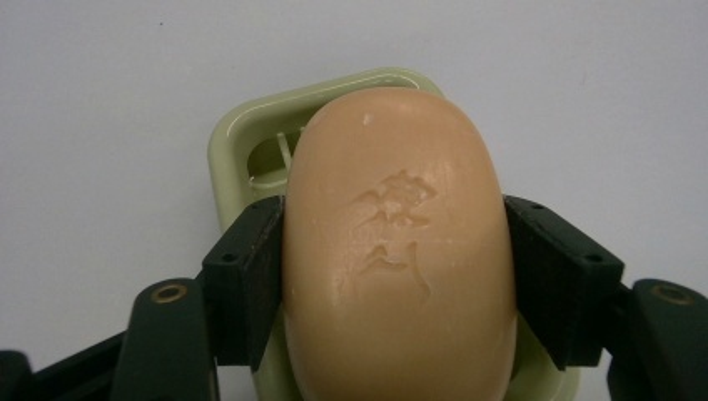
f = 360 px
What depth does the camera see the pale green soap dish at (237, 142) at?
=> 12.1 cm
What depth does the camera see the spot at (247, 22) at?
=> 18.2 cm
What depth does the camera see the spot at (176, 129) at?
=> 15.5 cm
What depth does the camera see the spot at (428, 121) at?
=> 8.5 cm
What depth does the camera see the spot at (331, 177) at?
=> 8.0 cm
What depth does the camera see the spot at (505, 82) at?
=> 16.9 cm
